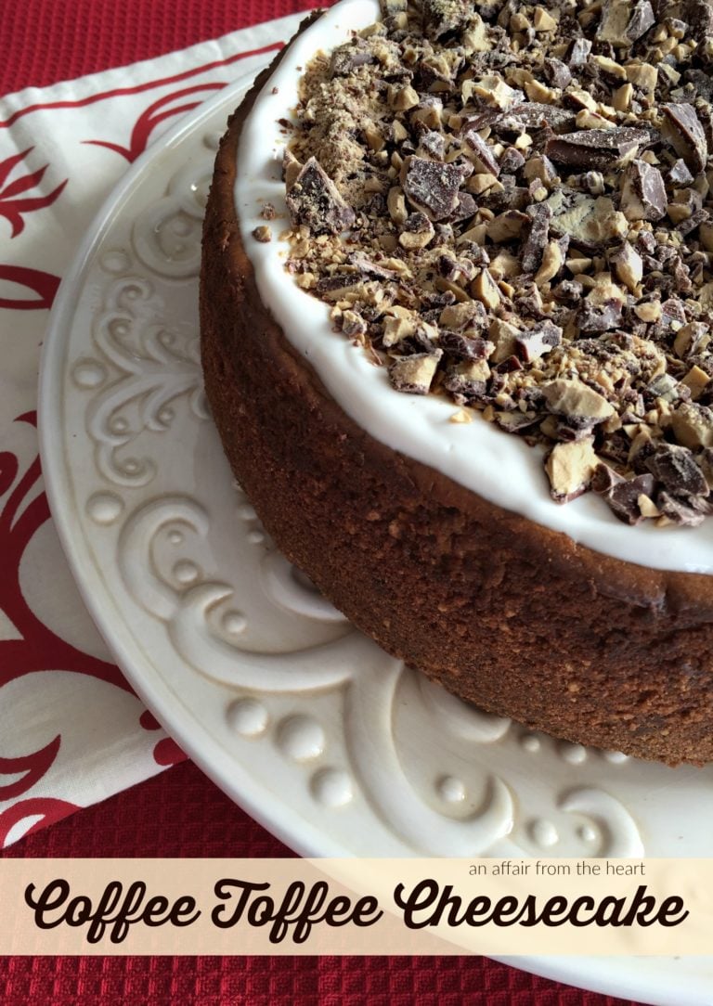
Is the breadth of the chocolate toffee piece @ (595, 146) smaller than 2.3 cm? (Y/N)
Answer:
Y
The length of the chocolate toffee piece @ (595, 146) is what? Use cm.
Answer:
Roughly 2.8 cm.
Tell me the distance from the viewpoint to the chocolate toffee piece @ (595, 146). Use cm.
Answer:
Estimated at 40.2 cm.
